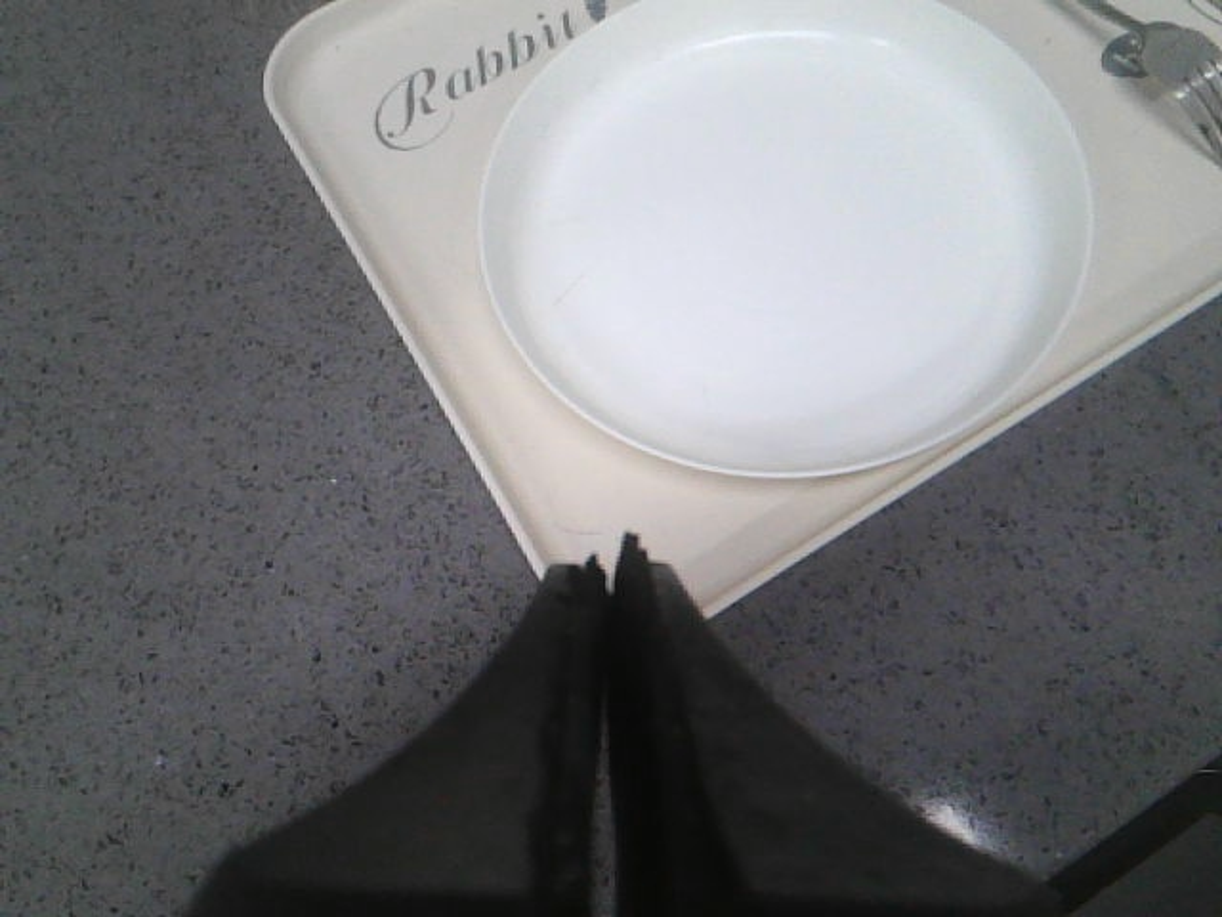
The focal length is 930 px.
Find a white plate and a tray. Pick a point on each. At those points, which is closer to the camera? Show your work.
White plate: pixel (787, 228), depth ≈ 30.7 cm
Tray: pixel (392, 96), depth ≈ 35.0 cm
Compare the depths: 30.7 < 35.0
Closer: white plate
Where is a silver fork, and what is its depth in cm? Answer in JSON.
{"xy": [1177, 56], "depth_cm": 30.2}
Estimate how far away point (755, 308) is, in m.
0.30
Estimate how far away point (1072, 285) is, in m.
0.28
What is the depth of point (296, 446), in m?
0.30
